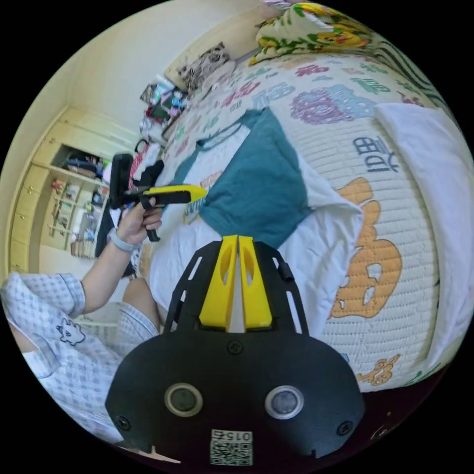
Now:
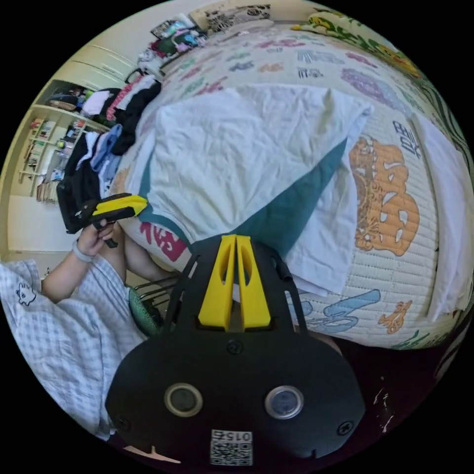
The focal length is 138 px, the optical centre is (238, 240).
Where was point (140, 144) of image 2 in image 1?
hidden
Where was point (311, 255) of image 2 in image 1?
hidden
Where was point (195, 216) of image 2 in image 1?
hidden
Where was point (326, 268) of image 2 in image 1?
hidden
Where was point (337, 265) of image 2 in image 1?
hidden
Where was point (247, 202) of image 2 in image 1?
hidden
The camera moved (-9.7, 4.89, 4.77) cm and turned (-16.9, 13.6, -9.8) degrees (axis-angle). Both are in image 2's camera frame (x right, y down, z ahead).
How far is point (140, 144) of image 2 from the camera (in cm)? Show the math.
In image 1: hidden, so can't triangulate
Estimated depth ≈ 35.1 cm
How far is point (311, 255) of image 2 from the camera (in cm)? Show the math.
In image 1: hidden, so can't triangulate
Estimated depth ≈ 13.3 cm
